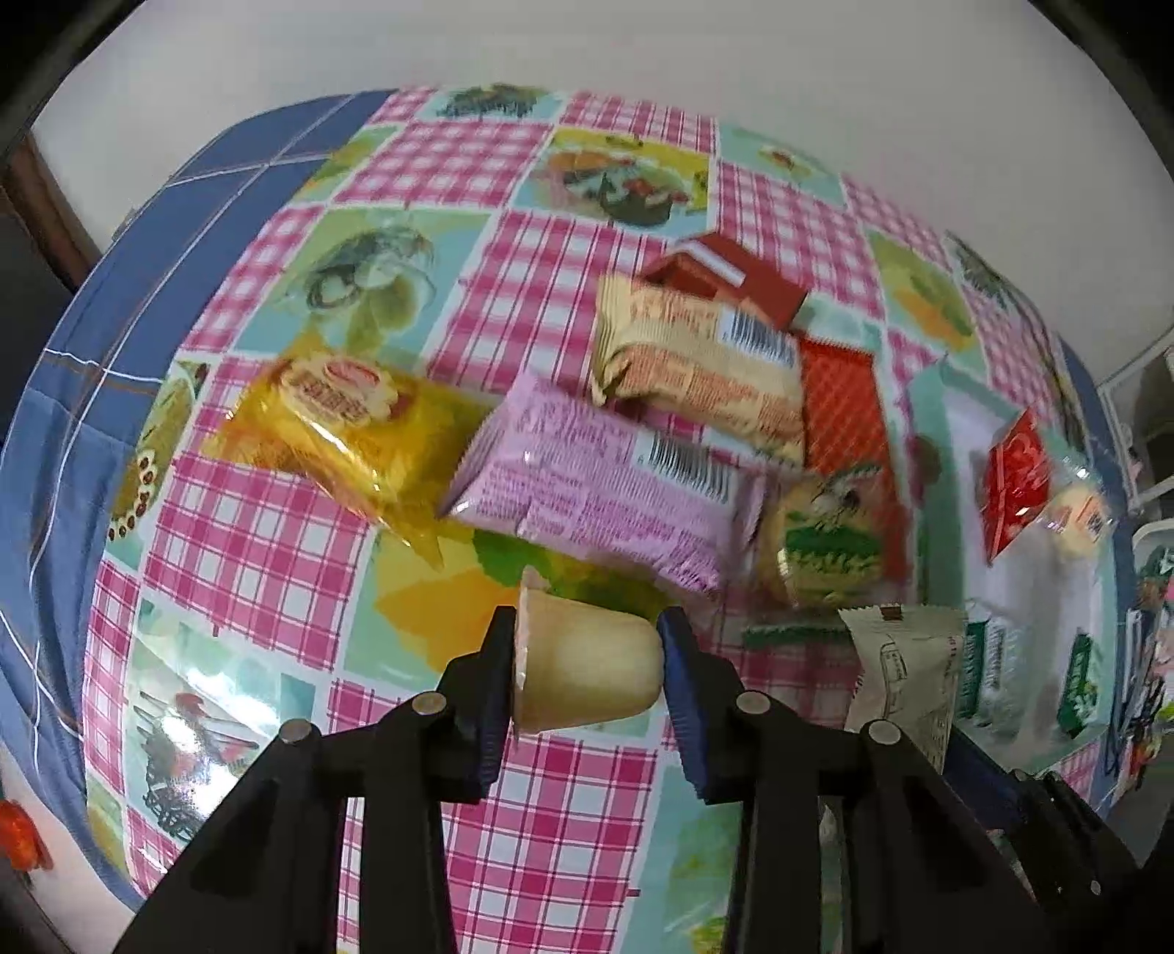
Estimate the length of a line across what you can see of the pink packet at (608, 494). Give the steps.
True size ≈ 4.6 cm
Opposite edges: (581, 559), (638, 425)
Size in pixels = √((638 − 581)² + (559 − 425)²) = 146 px
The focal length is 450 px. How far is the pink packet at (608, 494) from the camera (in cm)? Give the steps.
Depth = focal length × true size ÷ size in pixels = 450 × 4.6 ÷ 146 = 14.2 cm
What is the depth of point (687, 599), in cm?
16.2
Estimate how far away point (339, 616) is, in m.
0.147
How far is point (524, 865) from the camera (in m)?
0.124
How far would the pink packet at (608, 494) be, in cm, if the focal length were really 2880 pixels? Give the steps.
Depth = focal length × true size ÷ size in pixels = 2880 × 4.6 ÷ 146 = 90.7 cm
